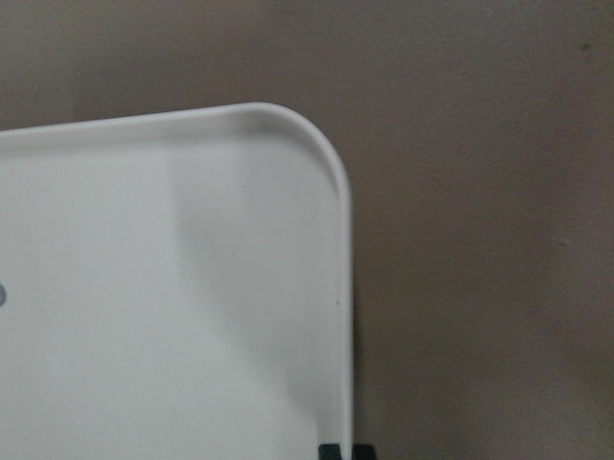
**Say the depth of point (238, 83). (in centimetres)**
approximately 26.8 centimetres

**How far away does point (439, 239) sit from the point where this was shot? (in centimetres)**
approximately 24.7 centimetres

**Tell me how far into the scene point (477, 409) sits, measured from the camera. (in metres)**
approximately 0.257 metres

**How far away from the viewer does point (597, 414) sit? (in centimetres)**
approximately 23.7 centimetres

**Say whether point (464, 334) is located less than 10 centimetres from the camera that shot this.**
no

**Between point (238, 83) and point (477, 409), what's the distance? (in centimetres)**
approximately 23.8 centimetres

